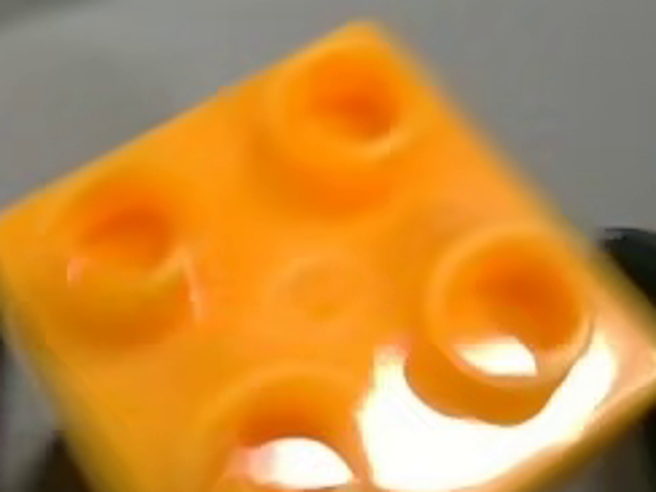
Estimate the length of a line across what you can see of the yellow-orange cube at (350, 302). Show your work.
True size ≈ 3.6 cm
Edge pixels: (95, 489), (524, 177)
Size in pixels = sqrt((524 - 95)^2 + (489 - 177)^2) = 530 px
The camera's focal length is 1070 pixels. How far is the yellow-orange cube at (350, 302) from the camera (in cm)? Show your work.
Distance from the camera = focal length * true size / size in pixels = 1070 * 3.6 / 530 = 7.3 cm
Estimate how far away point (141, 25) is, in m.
0.119
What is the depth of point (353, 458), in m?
0.066
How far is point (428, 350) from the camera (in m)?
0.068
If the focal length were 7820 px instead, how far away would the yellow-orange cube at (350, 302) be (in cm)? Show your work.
Distance from the camera = focal length * true size / size in pixels = 7820 * 3.6 / 530 = 53.1 cm
